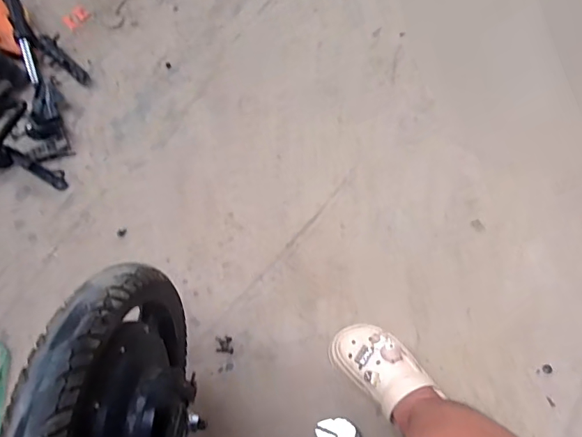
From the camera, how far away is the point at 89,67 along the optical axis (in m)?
1.179

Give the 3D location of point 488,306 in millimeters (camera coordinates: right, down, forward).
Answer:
(391, 174, 851)

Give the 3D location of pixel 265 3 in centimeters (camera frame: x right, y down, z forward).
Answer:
(-7.2, -60.2, 125.5)

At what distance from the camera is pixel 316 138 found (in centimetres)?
105.9

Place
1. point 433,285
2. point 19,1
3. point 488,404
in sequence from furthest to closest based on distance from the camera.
1. point 19,1
2. point 433,285
3. point 488,404

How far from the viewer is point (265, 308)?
34.01 inches

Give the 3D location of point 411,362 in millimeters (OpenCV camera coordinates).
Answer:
(211, 253, 750)

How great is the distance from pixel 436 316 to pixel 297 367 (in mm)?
290

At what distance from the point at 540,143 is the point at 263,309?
717mm

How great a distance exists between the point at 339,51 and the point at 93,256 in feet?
2.611

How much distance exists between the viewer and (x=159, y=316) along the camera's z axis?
64.5 cm

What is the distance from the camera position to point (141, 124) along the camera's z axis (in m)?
1.090

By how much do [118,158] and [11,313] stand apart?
0.406 meters

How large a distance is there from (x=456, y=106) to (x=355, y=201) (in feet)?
1.116

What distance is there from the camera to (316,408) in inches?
30.73

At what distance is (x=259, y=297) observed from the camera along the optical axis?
87.4cm

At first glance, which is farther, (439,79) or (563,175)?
(439,79)

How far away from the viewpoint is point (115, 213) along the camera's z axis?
0.976 metres

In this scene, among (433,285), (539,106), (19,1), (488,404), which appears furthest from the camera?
(19,1)

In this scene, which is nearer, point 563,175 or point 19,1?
point 563,175

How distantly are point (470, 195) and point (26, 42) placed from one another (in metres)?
1.214

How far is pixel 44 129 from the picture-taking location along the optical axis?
1.071 m

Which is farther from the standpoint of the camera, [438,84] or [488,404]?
[438,84]
